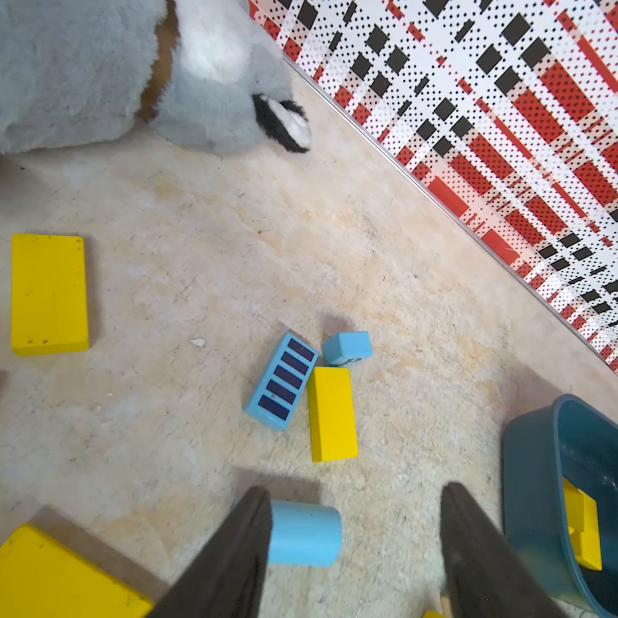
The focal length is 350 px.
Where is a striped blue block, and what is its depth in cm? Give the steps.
Position in the image: (281, 387)
Edge pixels: (263, 423), (305, 343)
Apparent size = sqrt((305 - 263)^2 + (423 - 343)^2) = 90 px
True size: about 5.9 cm
Distance from the camera = focal length * true size / apparent size = 350 * 5.9 / 90 = 22.9 cm
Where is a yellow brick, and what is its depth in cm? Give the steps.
Position in the image: (329, 384)
Edge pixels: (309, 415), (353, 412)
Apparent size = sqrt((353 - 309)^2 + (415 - 412)^2) = 44 px
True size: about 3.3 cm
Distance from the camera = focal length * true size / apparent size = 350 * 3.3 / 44 = 26.2 cm
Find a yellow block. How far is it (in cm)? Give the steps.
Position in the image: (48, 258)
Edge pixels: (50, 235), (50, 354)
Apparent size = 354 - 235 = 119 px
True size: about 6.3 cm
Distance from the camera = focal length * true size / apparent size = 350 * 6.3 / 119 = 18.5 cm
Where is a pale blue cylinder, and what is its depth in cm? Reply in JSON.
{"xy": [305, 542], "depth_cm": 19.3}
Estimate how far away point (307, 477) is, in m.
0.235
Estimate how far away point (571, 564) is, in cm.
24.9
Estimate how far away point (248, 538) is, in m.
0.076
